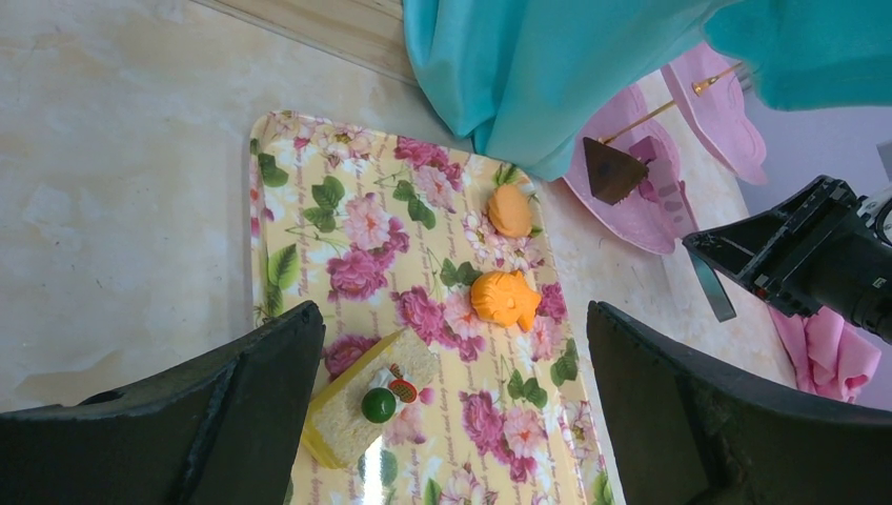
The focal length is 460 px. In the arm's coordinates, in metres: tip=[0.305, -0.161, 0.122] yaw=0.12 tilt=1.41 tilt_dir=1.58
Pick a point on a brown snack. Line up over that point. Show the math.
Brown snack: pixel (617, 173)
Where the gripper would land: (353, 363)
Offset right in the image ≈ 0.235 m
Offset up in the image ≈ 0.215 m
Image right, in the arm's axes = (cos(yaw), sin(yaw)) = (cos(0.12), sin(0.12)) = (0.993, 0.120)
Image up, in the arm's axes = (-sin(yaw), cos(yaw)) = (-0.120, 0.993)
Move = offset right × image right + offset up × image up = 0.235 × (0.993, 0.120) + 0.215 × (-0.120, 0.993) = (0.208, 0.242) m
New position = tip + move = (0.305, -0.161) + (0.208, 0.242) = (0.513, 0.081) m
Distance to move = √(0.208² + 0.242²) = 0.319 m
Already lined up (within 0.02 m)? 0.319 ≥ 0.02, so no
